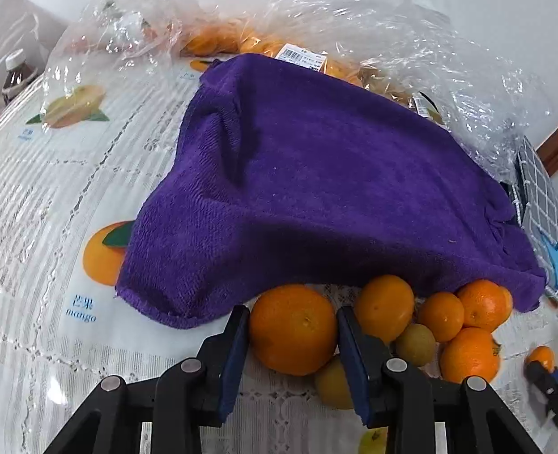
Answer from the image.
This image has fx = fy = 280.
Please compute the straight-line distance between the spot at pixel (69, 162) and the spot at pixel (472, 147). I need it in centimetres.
42.0
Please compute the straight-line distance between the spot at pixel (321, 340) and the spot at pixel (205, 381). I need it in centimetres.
5.0
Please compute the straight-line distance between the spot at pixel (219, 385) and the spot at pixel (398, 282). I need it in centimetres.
10.4
